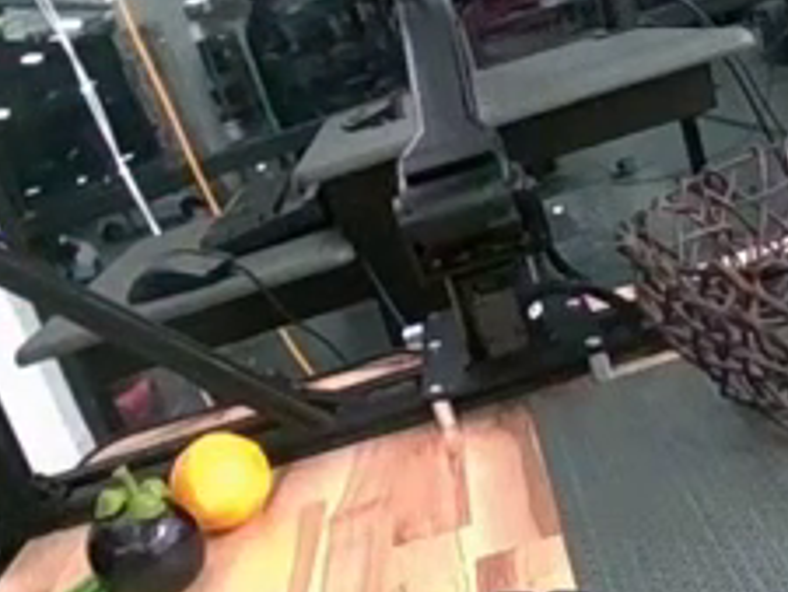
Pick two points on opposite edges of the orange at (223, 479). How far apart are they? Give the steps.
Actual size ≈ 5.5 cm
Edge pixels: (193, 445), (253, 514)
Size in pixels = √((253 - 193)² + (514 - 445)²) = 91 px
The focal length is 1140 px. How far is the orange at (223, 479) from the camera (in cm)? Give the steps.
Distance = focal length · actual size / size in pixels = 1140 · 5.5 / 91 = 68.9 cm
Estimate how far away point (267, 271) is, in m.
1.134
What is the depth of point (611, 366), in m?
0.757
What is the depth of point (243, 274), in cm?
113.3
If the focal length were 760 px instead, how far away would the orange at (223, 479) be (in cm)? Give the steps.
Distance = focal length · actual size / size in pixels = 760 · 5.5 / 91 = 45.9 cm
